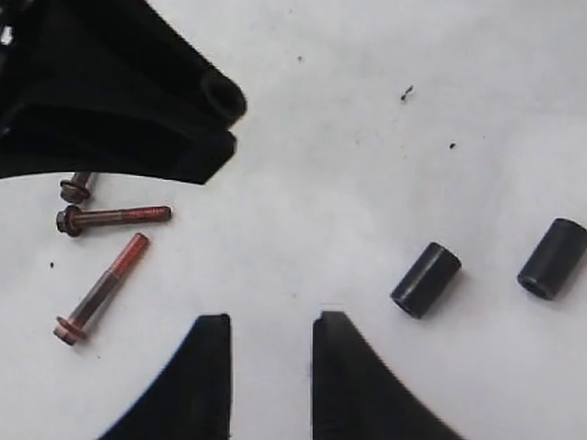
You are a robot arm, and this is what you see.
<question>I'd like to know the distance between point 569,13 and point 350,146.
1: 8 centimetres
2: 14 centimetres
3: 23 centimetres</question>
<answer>2: 14 centimetres</answer>
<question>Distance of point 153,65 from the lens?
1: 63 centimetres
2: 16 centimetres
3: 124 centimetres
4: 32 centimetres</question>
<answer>2: 16 centimetres</answer>
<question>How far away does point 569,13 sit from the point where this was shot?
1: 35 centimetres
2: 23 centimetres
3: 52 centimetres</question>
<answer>1: 35 centimetres</answer>
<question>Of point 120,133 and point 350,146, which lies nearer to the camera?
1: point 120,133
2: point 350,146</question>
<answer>1: point 120,133</answer>
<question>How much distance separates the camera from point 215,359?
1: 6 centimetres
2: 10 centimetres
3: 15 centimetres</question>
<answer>2: 10 centimetres</answer>
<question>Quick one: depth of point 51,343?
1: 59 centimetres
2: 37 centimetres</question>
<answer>2: 37 centimetres</answer>
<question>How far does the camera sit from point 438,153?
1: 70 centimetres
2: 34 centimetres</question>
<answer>2: 34 centimetres</answer>
